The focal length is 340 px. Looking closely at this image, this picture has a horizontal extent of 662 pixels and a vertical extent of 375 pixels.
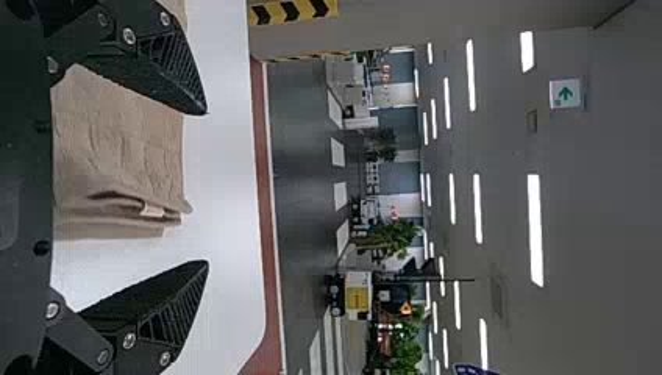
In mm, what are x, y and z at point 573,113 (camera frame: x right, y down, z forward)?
(2080, -637, 2940)

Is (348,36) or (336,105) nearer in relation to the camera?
(348,36)

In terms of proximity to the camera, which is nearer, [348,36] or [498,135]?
[348,36]

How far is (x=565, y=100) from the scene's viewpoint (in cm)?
273.8

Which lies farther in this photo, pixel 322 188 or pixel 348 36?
pixel 322 188

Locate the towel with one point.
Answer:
(124, 157)

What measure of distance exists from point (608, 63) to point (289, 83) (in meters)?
3.02

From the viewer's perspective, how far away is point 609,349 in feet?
8.74

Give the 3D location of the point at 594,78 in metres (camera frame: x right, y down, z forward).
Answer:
(2.023, -0.841, 2.633)

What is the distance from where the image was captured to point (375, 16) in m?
2.22

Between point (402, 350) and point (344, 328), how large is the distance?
4502 millimetres

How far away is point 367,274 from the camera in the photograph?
566.0 cm

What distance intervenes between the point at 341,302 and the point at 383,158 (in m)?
5.22

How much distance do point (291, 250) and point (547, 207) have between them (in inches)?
108.80

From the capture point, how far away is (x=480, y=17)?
2339mm

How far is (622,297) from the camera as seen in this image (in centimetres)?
247.3

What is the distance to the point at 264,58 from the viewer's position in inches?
111.51

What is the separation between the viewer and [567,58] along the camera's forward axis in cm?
299.6
